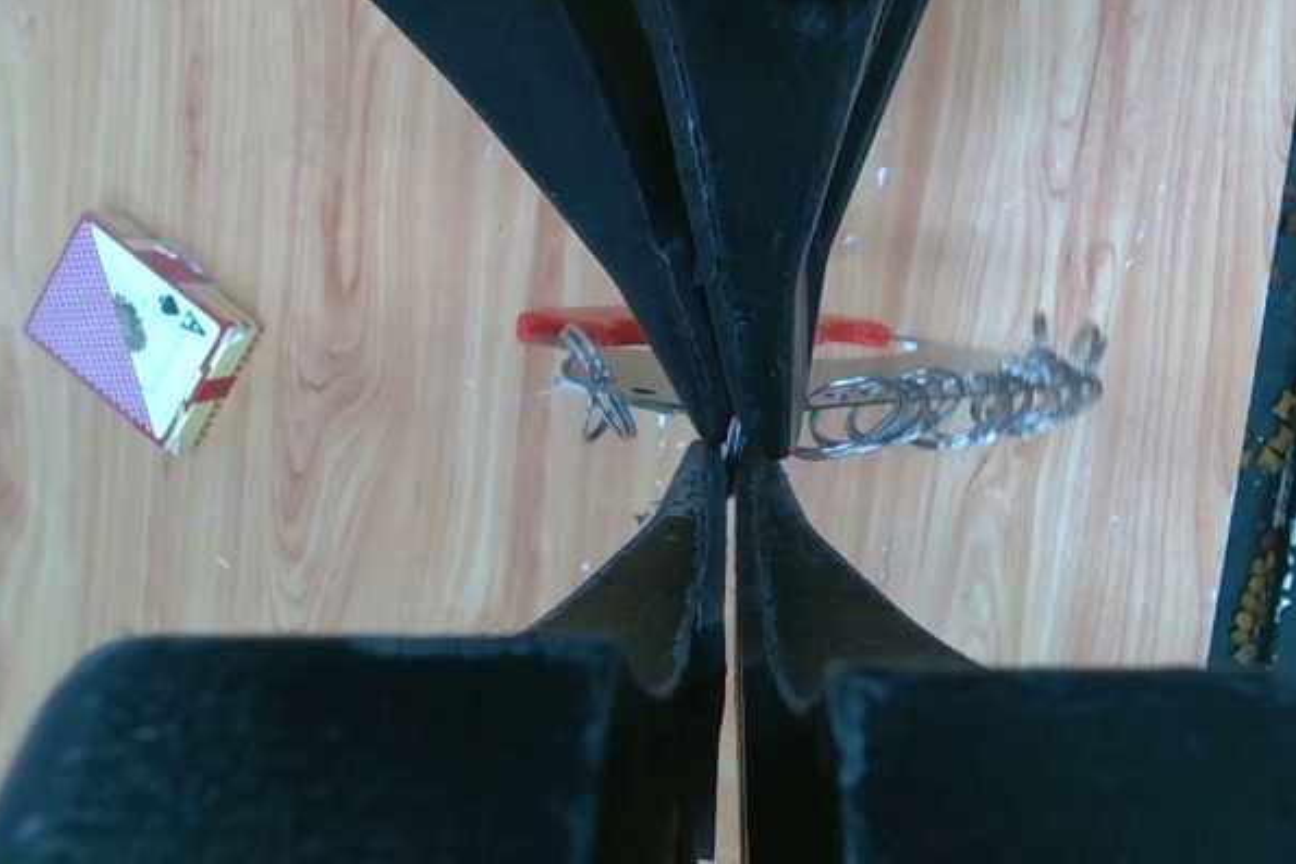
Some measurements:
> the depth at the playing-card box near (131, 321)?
Estimated at 403 mm.
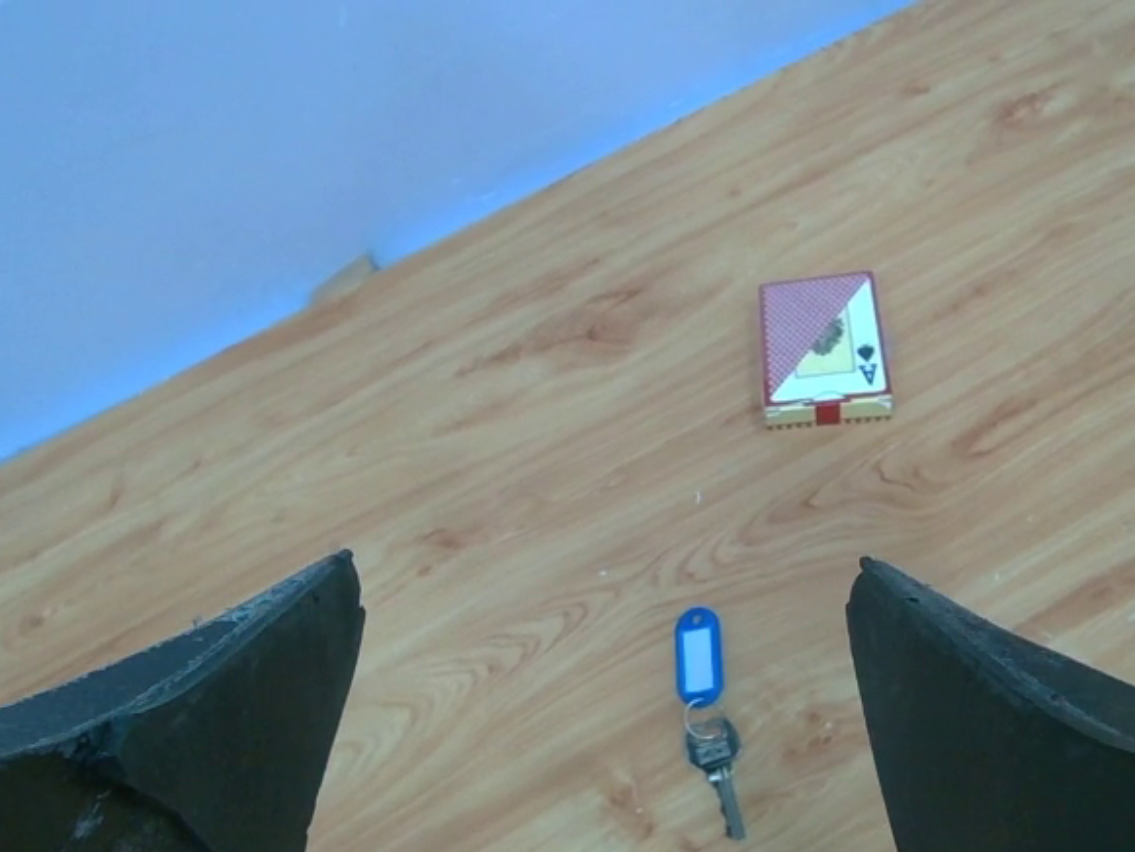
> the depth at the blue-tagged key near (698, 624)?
Estimated at 408 mm.
